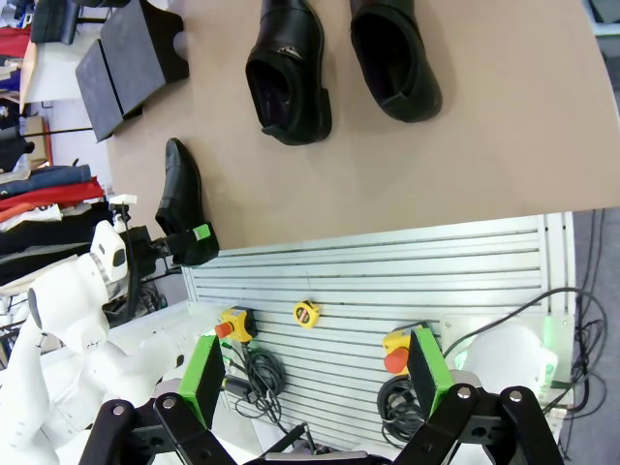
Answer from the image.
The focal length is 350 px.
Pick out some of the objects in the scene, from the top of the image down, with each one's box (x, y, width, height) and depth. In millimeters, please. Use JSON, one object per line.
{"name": "dark gray shoe stand", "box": [76, 0, 113, 141], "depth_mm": 626}
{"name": "blue jeans", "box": [0, 165, 91, 34], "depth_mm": 1461}
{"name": "red garment", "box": [0, 177, 104, 34], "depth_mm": 1487}
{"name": "red garment", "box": [0, 203, 37, 20], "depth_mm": 1249}
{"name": "yellow tape measure", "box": [294, 300, 26, 28], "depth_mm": 781}

